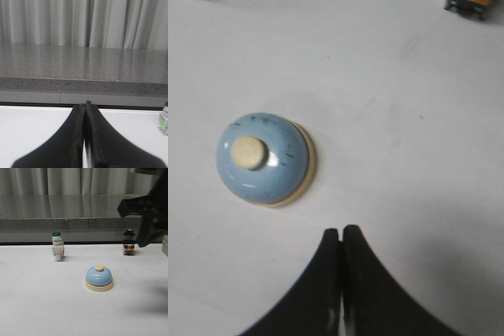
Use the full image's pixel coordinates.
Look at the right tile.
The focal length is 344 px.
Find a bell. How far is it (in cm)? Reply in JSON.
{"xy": [263, 160], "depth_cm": 21.1}
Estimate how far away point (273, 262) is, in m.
0.24
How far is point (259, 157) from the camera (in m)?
0.21
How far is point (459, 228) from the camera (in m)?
0.23
